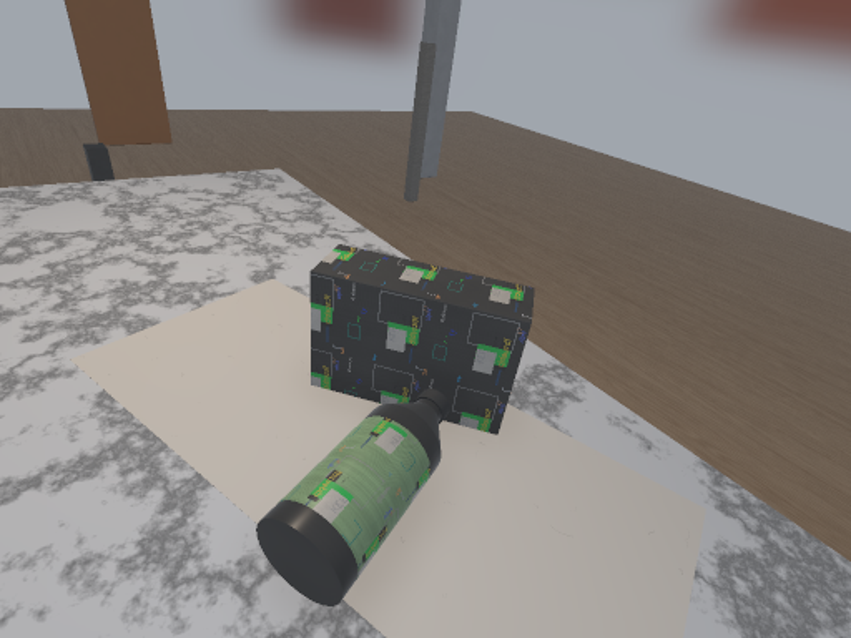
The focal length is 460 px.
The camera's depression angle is 32°.
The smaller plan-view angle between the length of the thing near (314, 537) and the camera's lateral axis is 60°.
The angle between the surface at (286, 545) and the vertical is 0°.
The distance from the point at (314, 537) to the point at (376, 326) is 18.7 cm.
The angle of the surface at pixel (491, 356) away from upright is 0°.
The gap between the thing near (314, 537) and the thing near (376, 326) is 1.2 cm.
